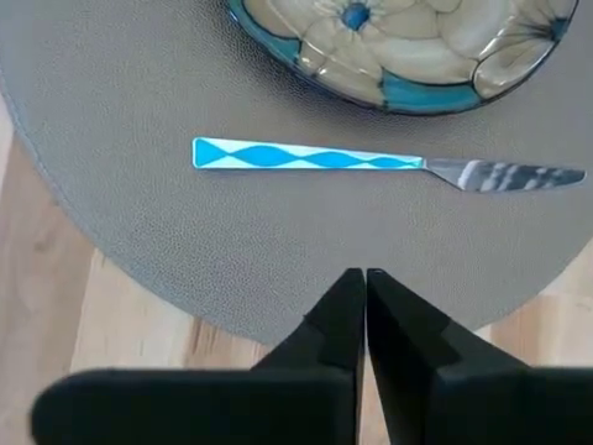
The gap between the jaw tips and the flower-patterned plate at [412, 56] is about 15.6 cm.
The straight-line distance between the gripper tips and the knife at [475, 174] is 15.1 cm.
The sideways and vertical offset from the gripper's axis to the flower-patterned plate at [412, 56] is 3.5 cm to the right and 6.4 cm up.
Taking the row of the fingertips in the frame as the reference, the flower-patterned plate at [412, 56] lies above it.
